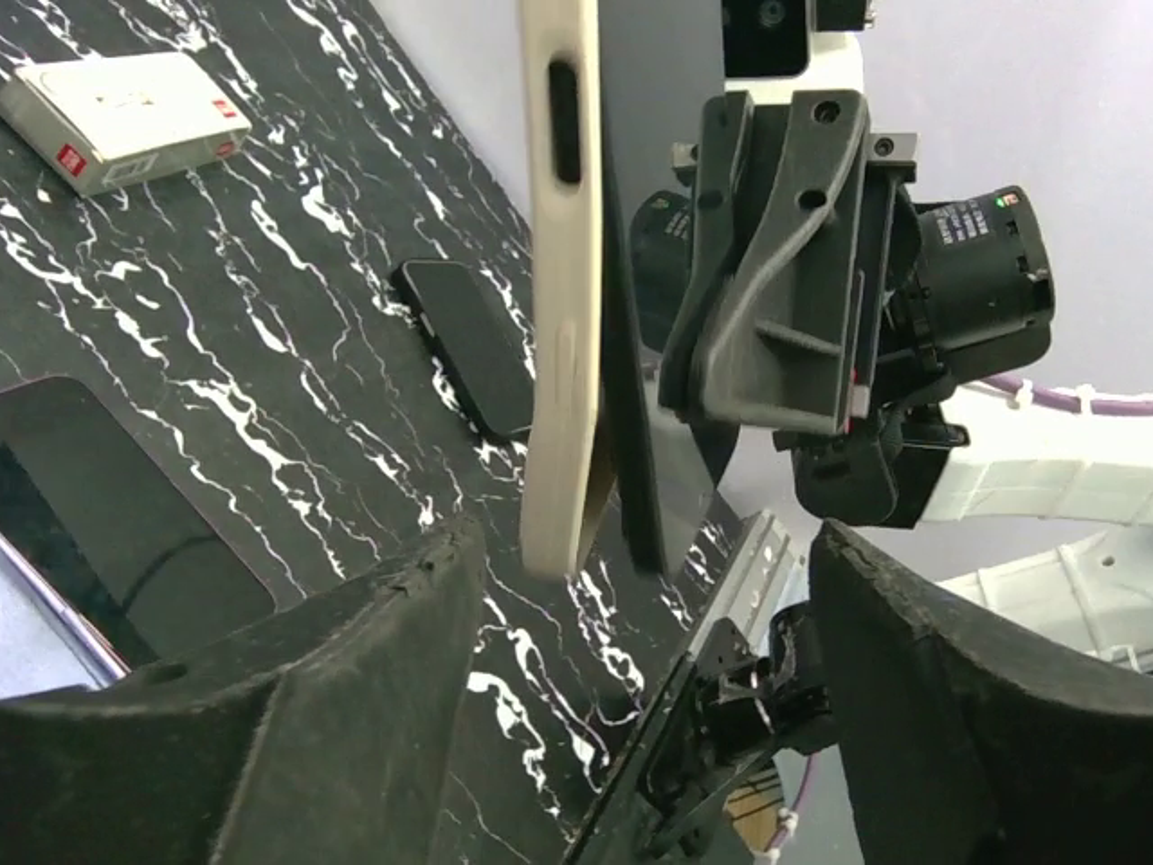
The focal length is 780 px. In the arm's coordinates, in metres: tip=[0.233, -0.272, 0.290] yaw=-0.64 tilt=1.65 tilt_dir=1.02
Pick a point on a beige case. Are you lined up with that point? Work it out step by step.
Beige case: at (571, 478)
Spot straight below the gripper: (568, 576)
Offset right in the picture ≈ -0.015 m
Offset up in the picture ≈ 0.008 m
Picture right, in the arm's axes = (cos(yaw), sin(yaw)) = (cos(-0.64), sin(-0.64)) = (0.802, -0.597)
Picture up, in the arm's axes = (-sin(yaw), cos(yaw)) = (0.597, 0.802)
Move = offset right × picture right + offset up × picture up = -0.015 × (0.802, -0.597) + 0.008 × (0.597, 0.802) = (-0.007, 0.015) m
New position = tip + move = (0.233, -0.272) + (-0.007, 0.015) = (0.226, -0.257) m
Distance to move = √((-0.007)² + 0.015²) = 0.017 m
Lined up (within 0.02 m)? 0.017 < 0.02, so yes
